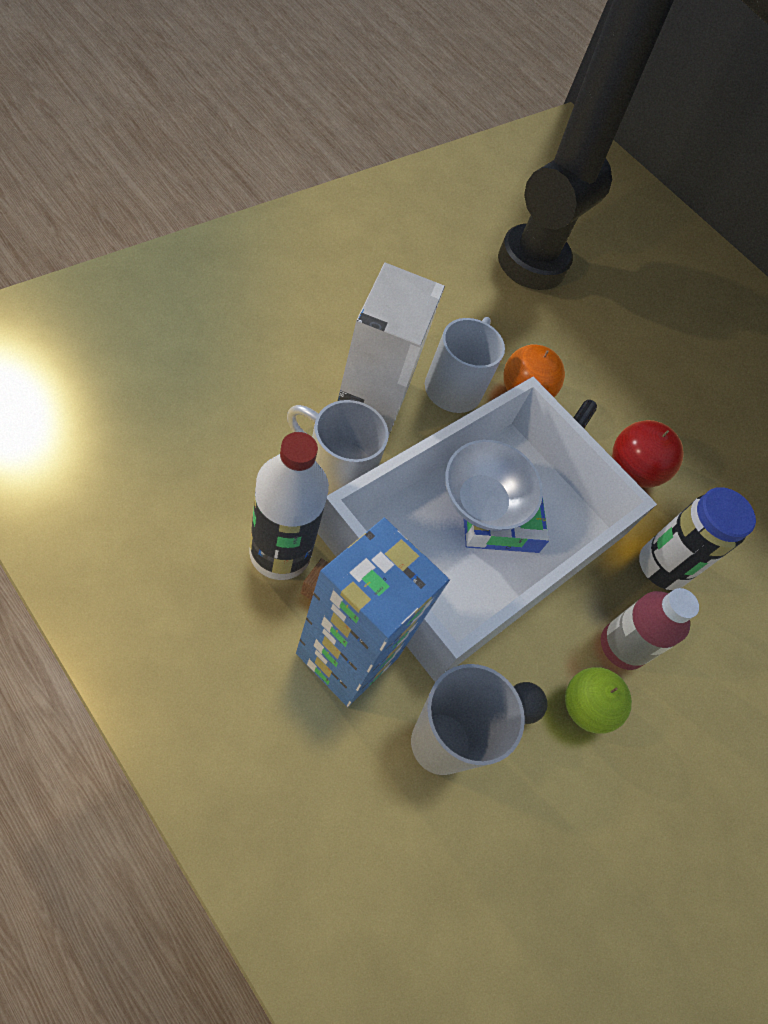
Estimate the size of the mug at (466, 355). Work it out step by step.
Real size ≈ 11.8 cm
Edge pixels: (441, 407), (486, 317)
Size in the image = √((486 - 441)² + (407 - 317)²) = 101 px
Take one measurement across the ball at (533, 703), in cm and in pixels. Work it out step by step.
Real size ≈ 3.6 cm
Edge pixels: (527, 682), (538, 720)
Size in the image = √((538 - 527)² + (720 - 682)²) = 40 px
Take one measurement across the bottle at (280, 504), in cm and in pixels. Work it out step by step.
Real size ≈ 6.2 cm
Edge pixels: (254, 502), (323, 509)
Size in the image = √((323 - 254)² + (509 - 502)²) = 69 px
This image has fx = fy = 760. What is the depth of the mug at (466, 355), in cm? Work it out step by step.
Distance from the camera = focal length · real size / size in the image = 760 · 11.8 / 101 = 88.8 cm
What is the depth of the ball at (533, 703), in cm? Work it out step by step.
Distance from the camera = focal length · real size / size in the image = 760 · 3.6 / 40 = 68.4 cm
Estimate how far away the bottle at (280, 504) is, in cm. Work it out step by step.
Distance from the camera = focal length · real size / size in the image = 760 · 6.2 / 69 = 68.3 cm
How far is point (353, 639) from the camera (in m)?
0.604
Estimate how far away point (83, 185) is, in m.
2.147
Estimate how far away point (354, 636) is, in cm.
59.9
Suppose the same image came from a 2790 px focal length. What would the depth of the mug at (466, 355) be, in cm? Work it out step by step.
Distance from the camera = focal length · real size / size in the image = 2790 · 11.8 / 101 = 326.0 cm
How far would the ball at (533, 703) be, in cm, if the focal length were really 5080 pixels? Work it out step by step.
Distance from the camera = focal length · real size / size in the image = 5080 · 3.6 / 40 = 457.2 cm
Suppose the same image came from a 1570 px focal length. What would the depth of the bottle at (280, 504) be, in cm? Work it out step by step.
Distance from the camera = focal length · real size / size in the image = 1570 · 6.2 / 69 = 141.1 cm
